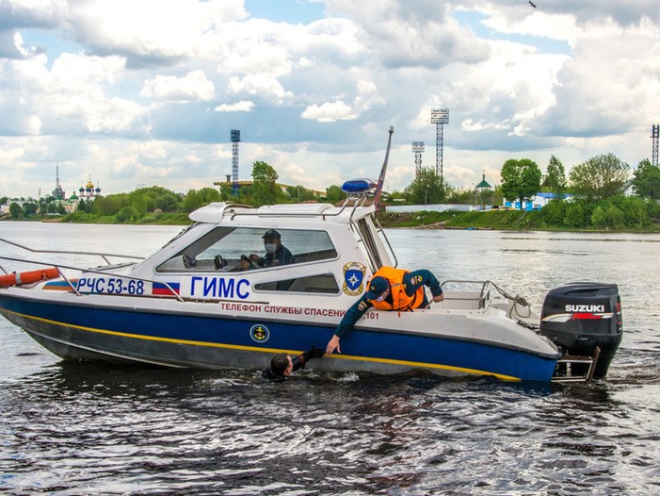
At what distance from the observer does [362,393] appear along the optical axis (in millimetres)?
11575

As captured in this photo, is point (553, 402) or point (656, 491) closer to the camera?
point (656, 491)

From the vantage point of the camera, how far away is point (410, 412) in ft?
34.6

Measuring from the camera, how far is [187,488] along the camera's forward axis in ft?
25.6

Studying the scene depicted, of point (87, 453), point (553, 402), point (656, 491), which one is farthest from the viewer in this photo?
point (553, 402)

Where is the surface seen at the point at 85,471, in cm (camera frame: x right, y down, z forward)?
(-239, 219, 847)

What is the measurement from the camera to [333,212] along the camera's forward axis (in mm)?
12986

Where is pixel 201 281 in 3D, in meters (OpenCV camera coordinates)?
(-1.89, 0.50, 12.65)

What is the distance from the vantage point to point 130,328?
42.3 ft

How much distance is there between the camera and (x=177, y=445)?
931 cm

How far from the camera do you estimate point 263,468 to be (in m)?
8.42

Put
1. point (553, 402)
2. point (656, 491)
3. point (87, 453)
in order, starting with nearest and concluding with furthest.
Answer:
point (656, 491)
point (87, 453)
point (553, 402)

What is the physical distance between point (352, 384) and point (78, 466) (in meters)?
4.44

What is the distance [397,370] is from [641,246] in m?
67.0

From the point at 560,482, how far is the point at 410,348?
4.06 meters

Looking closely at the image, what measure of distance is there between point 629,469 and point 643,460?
0.39 m

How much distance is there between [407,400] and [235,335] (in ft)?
9.30

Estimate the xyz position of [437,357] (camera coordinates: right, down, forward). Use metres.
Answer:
(1.50, 1.53, 11.64)

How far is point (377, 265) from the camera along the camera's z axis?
42.8 ft

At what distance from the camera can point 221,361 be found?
12729 mm

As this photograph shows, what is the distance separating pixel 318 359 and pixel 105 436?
3483 mm

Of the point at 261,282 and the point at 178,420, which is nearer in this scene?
the point at 178,420

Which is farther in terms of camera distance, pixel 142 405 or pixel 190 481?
pixel 142 405
